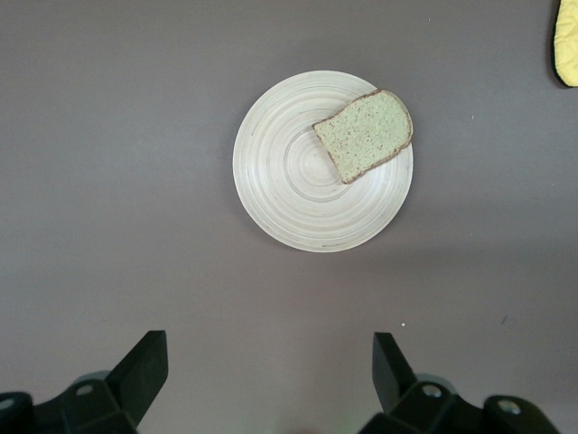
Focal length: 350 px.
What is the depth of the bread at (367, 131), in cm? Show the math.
Actual size ≈ 14.1 cm
Edge pixels: (329, 155), (406, 109)
Size in the image = √((406 - 329)² + (155 - 109)²) = 90 px
Distance from the camera = focal length · actual size / size in the image = 350 · 14.1 / 90 = 54.8 cm
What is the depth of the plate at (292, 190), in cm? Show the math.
Actual size ≈ 30.3 cm
Edge pixels: (273, 86), (366, 240)
Size in the image = √((366 - 273)² + (240 - 86)²) = 180 px
Distance from the camera = focal length · actual size / size in the image = 350 · 30.3 / 180 = 58.9 cm
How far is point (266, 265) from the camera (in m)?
0.660
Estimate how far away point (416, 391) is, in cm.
10.6
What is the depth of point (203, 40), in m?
0.606
